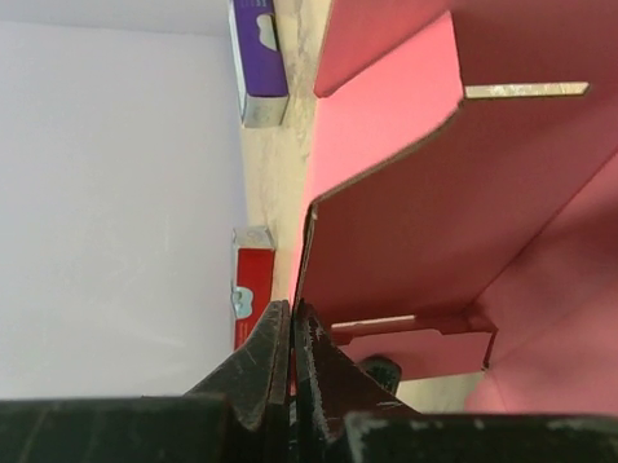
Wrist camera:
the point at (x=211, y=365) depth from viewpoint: 0.693 m
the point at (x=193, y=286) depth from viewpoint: 0.719 m
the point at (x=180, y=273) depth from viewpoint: 0.720 m
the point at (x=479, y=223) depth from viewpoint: 0.149 m
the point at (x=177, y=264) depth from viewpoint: 0.723 m
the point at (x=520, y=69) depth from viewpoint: 0.107 m
